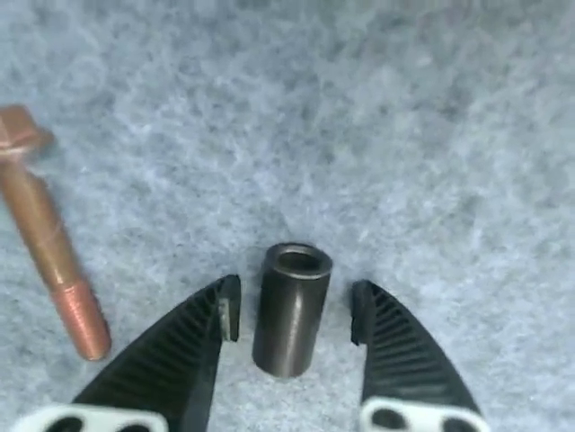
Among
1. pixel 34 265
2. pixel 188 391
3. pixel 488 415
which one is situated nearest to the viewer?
pixel 188 391

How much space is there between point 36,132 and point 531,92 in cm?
11.3

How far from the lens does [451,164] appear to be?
0.102 metres

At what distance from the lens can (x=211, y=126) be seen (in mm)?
97

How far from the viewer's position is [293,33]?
0.089 meters

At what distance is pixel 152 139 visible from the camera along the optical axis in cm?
9.7

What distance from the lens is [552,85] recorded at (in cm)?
9.4

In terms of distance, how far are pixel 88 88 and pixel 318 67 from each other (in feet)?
0.171

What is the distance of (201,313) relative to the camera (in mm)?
101

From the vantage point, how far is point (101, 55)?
0.295 ft

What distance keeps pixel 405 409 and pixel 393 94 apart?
0.066 m

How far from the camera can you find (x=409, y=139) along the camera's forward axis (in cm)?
9.9

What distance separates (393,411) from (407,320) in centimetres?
2.8

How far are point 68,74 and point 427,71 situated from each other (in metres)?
0.080

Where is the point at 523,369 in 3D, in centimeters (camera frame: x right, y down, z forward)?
(7.7, 5.1, 13.0)

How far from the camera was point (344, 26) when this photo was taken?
8.8 cm

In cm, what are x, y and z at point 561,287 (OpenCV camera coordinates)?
(8.0, 2.3, 11.7)

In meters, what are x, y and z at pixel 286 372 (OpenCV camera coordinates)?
(0.001, 0.045, 0.113)

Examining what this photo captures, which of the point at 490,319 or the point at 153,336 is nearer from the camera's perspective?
the point at 153,336

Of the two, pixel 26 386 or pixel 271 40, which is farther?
pixel 26 386

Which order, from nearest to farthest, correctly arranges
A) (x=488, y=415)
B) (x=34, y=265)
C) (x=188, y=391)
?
(x=188, y=391) → (x=34, y=265) → (x=488, y=415)

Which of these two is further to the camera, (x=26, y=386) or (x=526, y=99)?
(x=26, y=386)

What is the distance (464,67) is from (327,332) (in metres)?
0.080
